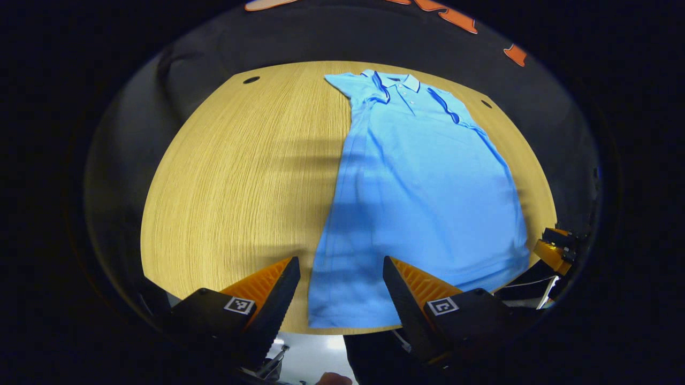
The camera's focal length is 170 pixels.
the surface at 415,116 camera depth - 28.6 cm.
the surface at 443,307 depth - 5.8 cm.
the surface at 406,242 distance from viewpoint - 19.2 cm.
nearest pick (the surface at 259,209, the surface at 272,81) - The surface at 259,209.
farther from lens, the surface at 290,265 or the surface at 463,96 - The surface at 463,96.
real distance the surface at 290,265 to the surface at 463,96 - 71.1 cm.
